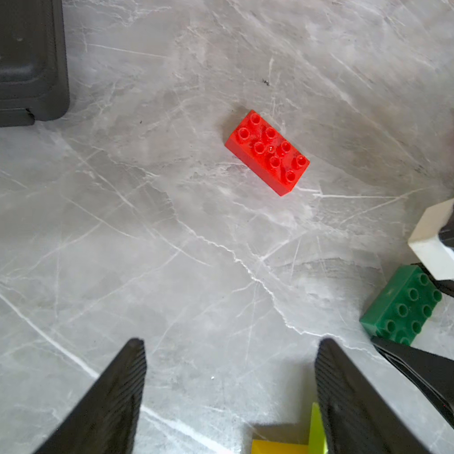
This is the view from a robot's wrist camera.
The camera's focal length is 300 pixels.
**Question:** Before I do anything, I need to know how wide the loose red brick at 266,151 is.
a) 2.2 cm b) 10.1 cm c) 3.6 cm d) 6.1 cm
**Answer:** c)

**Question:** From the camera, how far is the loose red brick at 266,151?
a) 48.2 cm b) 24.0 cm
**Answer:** b)

